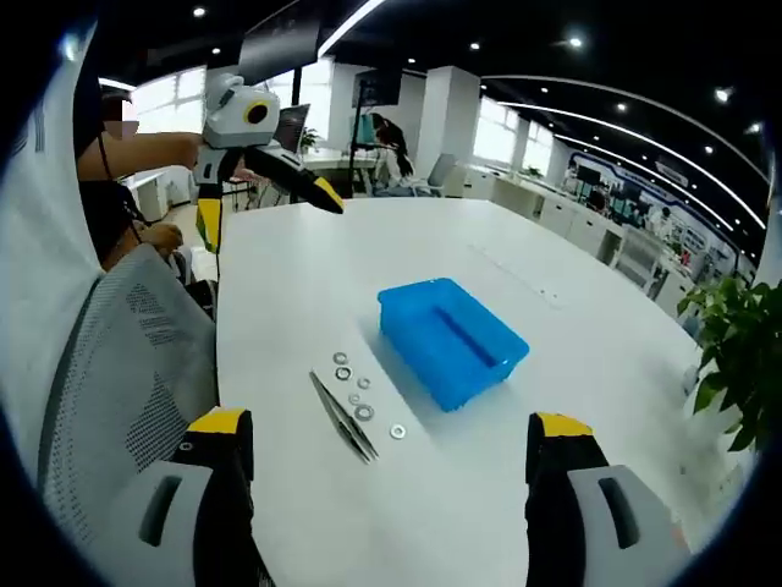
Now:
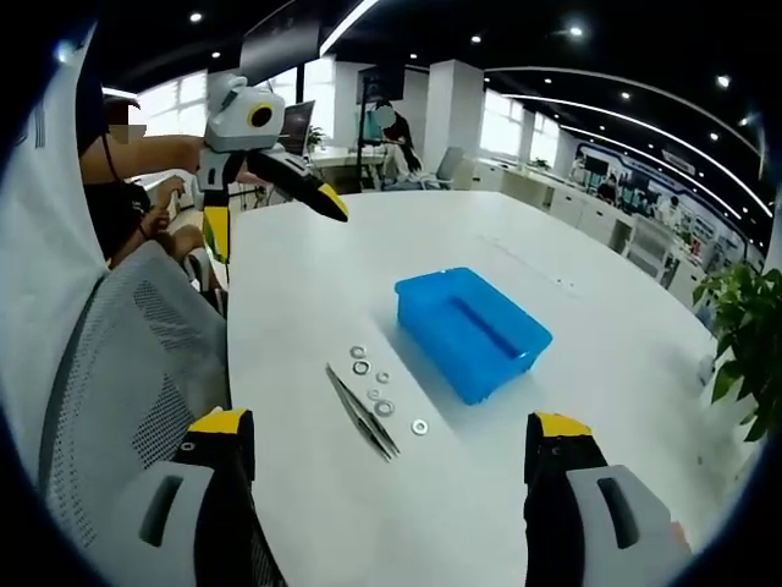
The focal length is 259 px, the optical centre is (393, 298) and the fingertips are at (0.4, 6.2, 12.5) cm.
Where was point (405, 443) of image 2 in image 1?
[383, 446]
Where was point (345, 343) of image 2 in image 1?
[328, 349]
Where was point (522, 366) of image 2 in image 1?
[499, 375]
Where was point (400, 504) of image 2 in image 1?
[378, 505]
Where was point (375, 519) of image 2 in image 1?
[356, 520]
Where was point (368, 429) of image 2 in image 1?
[348, 432]
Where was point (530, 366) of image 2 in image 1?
[508, 375]
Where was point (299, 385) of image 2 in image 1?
[284, 389]
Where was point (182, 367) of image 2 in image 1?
[172, 369]
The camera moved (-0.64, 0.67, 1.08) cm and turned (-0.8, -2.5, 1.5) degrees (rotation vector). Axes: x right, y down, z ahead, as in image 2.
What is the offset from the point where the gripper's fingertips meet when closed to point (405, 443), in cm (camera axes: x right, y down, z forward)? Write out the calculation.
Match in image 1: (383, 446)
Lens distortion: too large to triangulate
Depth ≈ 20.6 cm
Right of the camera ≈ 1.0 cm
Down from the camera ≈ 12.9 cm
From the fingertips = (right, down, depth) - fingertips = (1.0, 12.9, 20.6) - (0.4, 6.2, 12.5) = (0.6, 6.7, 8.1) cm
If I closed now, would that point be between the fingertips? no
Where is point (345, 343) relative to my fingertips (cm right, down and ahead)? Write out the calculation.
Match in image 1: (328, 349)
Lens distortion: small
With the camera's turn undone = (328, 349) rotated by (0.8, 2.5, -1.5) degrees = (341, 346)
Disparity in x = 341 - 345 = -4 px, too small to triangulate
Depth ≈ 30.2 cm
Right of the camera ≈ -5.8 cm
Down from the camera ≈ 5.3 cm
From the fingertips = (right, down, depth) - fingertips = (-5.8, 5.3, 30.2) - (0.4, 6.2, 12.5) = (-6.2, -0.9, 17.7) cm
If I closed now, would that point be between the fingertips? no
